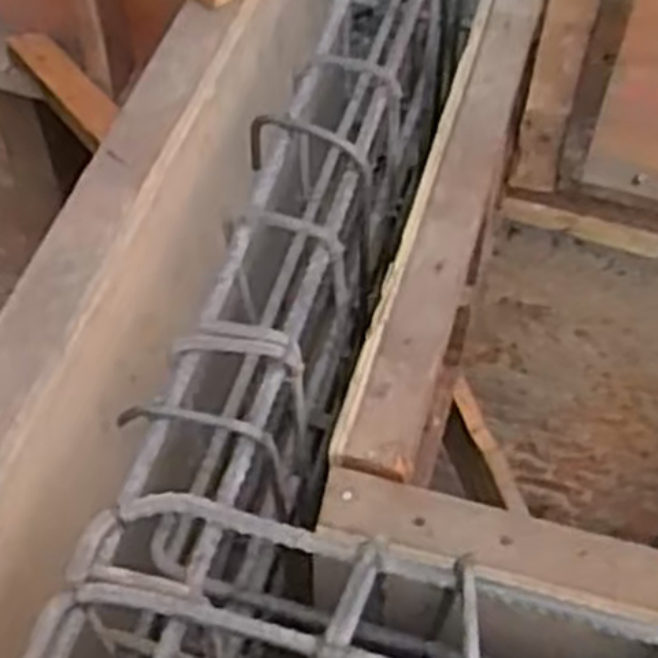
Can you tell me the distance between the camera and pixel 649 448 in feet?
6.66

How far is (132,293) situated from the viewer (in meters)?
0.73

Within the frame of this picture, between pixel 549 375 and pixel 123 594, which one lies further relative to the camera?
pixel 549 375

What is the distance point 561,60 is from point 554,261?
681 mm

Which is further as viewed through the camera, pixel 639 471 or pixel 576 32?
pixel 639 471

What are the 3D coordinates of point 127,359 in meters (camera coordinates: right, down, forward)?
(-0.137, 0.020, 0.745)

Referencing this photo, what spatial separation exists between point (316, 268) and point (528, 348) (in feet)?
4.04

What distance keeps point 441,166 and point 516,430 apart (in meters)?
1.33

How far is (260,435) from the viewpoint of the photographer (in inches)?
26.67

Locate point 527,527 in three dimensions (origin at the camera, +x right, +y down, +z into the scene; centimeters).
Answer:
(12.7, 12.7, 69.5)

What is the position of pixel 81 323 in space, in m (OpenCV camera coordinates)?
(-0.151, -0.003, 0.670)

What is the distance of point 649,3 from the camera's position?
100.3 cm

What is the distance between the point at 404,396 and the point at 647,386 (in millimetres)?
1257

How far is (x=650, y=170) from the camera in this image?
1.19 m

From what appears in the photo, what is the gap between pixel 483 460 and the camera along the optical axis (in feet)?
3.85

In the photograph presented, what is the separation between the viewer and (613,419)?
2.00 metres

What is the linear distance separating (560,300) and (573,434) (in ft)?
1.25

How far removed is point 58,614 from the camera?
0.60 metres

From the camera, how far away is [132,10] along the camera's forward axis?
3.864ft

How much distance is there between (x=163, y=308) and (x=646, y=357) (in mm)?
1256

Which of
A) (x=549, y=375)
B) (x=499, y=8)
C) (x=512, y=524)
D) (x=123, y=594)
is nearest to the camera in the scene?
(x=123, y=594)

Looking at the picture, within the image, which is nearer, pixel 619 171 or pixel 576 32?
pixel 576 32

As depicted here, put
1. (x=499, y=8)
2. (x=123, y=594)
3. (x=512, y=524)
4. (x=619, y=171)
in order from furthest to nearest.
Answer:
(x=619, y=171), (x=499, y=8), (x=512, y=524), (x=123, y=594)
